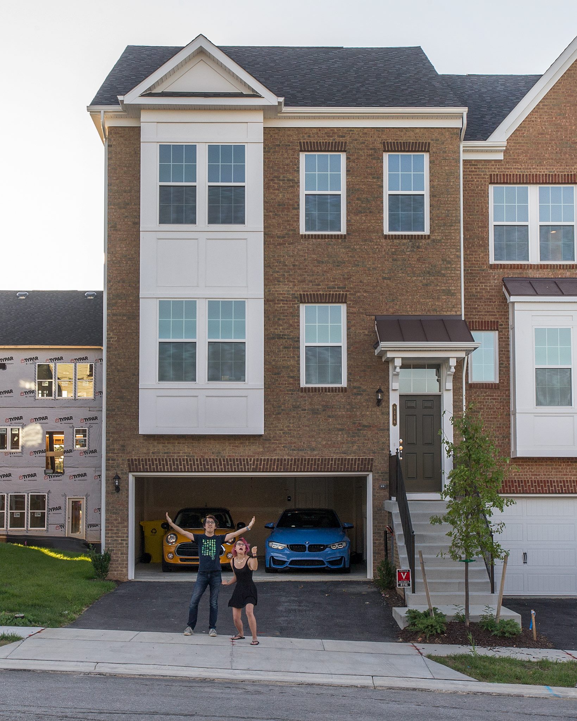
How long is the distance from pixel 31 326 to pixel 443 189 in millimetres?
17381

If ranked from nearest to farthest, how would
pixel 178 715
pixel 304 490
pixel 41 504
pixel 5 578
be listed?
pixel 178 715 < pixel 5 578 < pixel 304 490 < pixel 41 504

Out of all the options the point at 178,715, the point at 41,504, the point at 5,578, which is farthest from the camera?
the point at 41,504

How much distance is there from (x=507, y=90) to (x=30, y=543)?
2025 cm

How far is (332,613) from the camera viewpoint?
41.1 ft

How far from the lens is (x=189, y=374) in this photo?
15180 millimetres

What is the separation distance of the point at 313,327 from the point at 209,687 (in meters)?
8.49

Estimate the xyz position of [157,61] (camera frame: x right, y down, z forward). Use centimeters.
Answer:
(-314, -717, 1784)

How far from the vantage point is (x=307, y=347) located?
15.5 m

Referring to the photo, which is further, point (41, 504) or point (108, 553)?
point (41, 504)

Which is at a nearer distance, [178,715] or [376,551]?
[178,715]

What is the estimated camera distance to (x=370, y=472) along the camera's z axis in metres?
15.2

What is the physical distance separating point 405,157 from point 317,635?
32.1 feet

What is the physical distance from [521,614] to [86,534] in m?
16.7

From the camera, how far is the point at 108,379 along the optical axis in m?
15.2

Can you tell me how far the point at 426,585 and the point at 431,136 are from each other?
925 centimetres

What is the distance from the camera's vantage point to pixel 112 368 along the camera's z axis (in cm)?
1527

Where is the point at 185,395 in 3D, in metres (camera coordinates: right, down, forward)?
(-2.08, 0.70, 15.07)

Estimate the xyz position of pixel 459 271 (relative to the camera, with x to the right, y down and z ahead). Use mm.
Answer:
(3590, -1876, 15633)

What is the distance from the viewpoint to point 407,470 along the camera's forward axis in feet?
50.6

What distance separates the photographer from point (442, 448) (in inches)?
604

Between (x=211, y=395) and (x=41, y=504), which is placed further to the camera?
(x=41, y=504)

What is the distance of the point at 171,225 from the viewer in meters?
15.3
